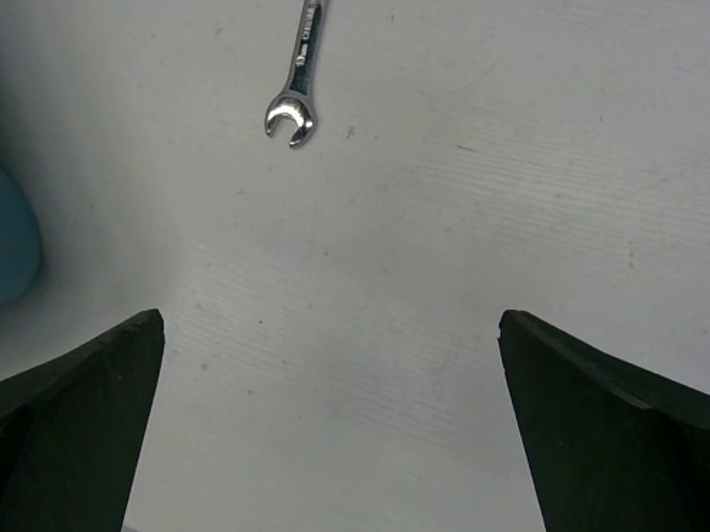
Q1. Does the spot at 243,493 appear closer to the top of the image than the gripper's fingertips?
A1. No.

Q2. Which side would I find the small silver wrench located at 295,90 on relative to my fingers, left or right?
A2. Going by the photo, left.

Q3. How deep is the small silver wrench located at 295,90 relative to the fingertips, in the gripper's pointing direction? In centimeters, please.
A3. 19.0 centimeters forward.

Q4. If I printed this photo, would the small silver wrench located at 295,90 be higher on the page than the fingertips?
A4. Yes.

